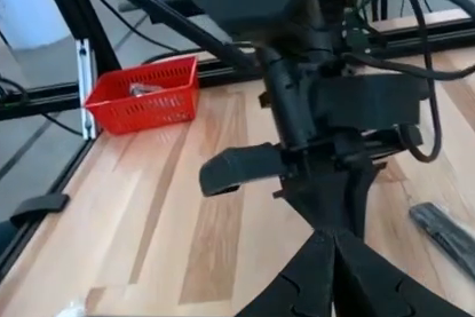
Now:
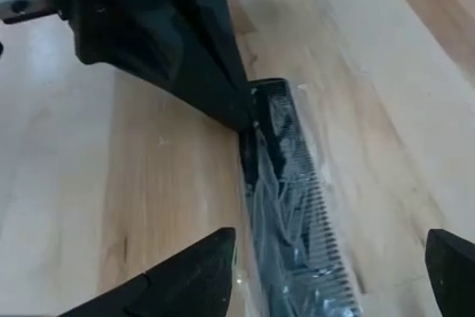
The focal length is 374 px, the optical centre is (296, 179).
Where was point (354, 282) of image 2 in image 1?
out of view
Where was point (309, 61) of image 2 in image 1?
[443, 201]
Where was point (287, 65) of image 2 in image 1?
[430, 203]
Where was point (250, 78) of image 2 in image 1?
[408, 208]
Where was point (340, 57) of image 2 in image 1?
[462, 202]
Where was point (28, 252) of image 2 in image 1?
hidden
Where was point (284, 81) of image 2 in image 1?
[429, 213]
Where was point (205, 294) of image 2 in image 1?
on the gripper
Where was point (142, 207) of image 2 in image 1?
hidden
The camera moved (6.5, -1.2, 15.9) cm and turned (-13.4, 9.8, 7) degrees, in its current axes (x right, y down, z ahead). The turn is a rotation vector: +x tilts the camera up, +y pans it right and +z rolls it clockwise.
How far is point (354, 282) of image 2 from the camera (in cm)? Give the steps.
In image 1: out of view, so can't triangulate
Depth ~ 13.0 cm
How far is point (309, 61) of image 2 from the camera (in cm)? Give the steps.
In image 1: (443, 201)
Lens distortion: small
With the camera's turn undone = (443, 201) rotated by (13.4, -9.8, -7) degrees = (371, 100)
Parallax in x = 371 - 309 = 62 px
Pixels from centre = 371 - 296 = 75 px
Depth = (focal length * move right - pixels from centre * move ahead) / parallax = (374 * 6.5 - 75 * 15.9) / 62 = (2431 - 1192.5) / 62 = 1238.5 / 62 = 20.0 cm
